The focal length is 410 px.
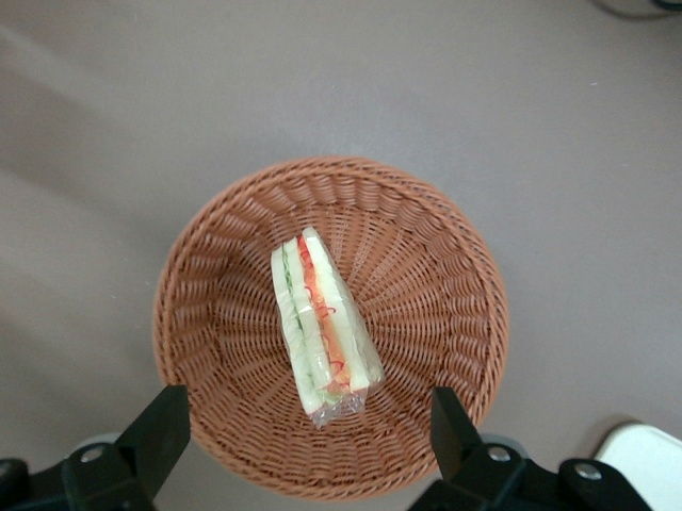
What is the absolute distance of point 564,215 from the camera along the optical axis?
383mm

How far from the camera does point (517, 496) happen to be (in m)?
0.094

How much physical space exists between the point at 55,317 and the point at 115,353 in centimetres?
6.6

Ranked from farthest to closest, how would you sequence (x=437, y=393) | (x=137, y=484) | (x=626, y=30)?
(x=626, y=30) → (x=437, y=393) → (x=137, y=484)

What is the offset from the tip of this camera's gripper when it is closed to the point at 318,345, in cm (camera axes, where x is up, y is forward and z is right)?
(-0.5, 12.0, -0.6)

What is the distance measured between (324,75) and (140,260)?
243mm

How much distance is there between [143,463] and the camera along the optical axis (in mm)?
114

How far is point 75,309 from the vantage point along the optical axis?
394 millimetres

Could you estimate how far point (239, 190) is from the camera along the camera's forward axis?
1.076 feet

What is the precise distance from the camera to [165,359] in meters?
0.344

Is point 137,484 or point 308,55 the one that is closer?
point 137,484

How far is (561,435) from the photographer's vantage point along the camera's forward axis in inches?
15.97

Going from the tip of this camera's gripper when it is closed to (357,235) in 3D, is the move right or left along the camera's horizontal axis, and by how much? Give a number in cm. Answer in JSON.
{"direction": "right", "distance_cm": 2.4}

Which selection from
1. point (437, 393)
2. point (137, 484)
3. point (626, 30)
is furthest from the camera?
point (626, 30)

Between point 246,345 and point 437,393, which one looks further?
point 246,345

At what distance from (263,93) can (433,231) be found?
196 millimetres

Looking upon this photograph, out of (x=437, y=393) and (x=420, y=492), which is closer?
(x=437, y=393)

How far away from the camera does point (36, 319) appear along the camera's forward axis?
0.396 metres

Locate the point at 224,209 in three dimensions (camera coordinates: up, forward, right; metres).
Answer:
(0.041, 0.328, -0.095)

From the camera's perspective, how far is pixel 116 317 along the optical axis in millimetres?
395

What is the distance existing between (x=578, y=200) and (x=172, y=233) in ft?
1.245

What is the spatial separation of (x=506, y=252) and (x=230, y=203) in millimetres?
252

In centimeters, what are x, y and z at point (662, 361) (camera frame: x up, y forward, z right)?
(-9.7, 39.7, 30.8)

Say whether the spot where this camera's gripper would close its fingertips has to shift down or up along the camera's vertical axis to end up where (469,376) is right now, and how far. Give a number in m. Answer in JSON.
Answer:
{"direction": "down", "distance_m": 0.047}

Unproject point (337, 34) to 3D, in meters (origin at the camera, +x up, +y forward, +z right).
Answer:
(0.202, 0.367, -0.006)

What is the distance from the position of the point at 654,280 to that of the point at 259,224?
374 millimetres

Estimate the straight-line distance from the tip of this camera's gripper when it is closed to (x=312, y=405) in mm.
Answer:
109
